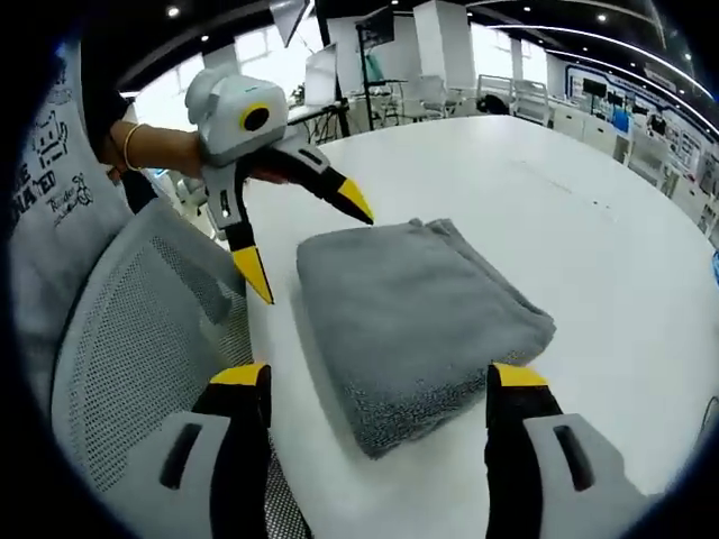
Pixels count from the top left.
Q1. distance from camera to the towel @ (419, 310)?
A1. 173 millimetres.

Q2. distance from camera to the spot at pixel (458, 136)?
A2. 604 millimetres.

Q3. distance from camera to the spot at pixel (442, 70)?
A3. 3021 millimetres.

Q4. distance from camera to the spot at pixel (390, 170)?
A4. 458 millimetres.

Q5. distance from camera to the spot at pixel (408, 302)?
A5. 179 millimetres.

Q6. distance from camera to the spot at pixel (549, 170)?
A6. 401 millimetres.

